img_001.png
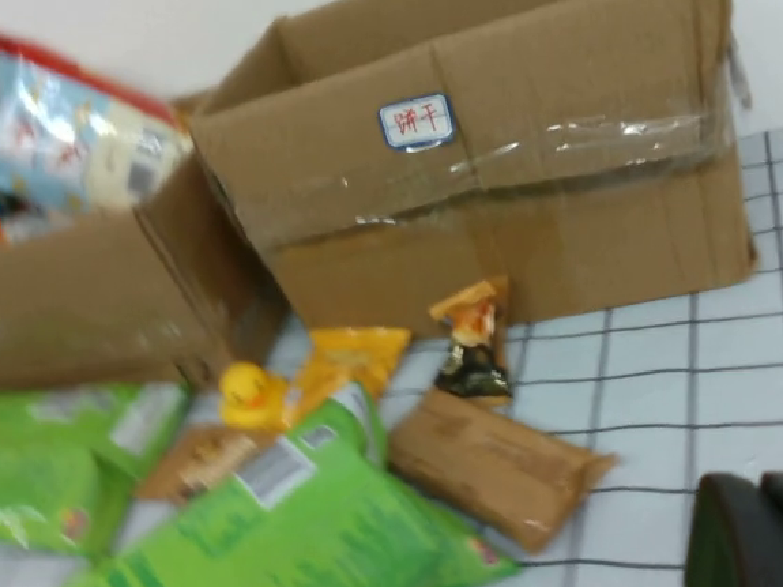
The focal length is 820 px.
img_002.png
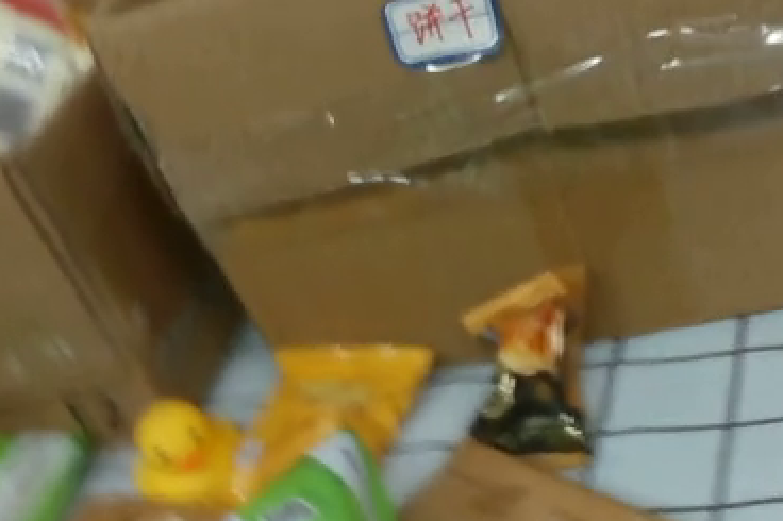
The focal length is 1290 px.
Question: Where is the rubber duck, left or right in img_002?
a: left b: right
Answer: a

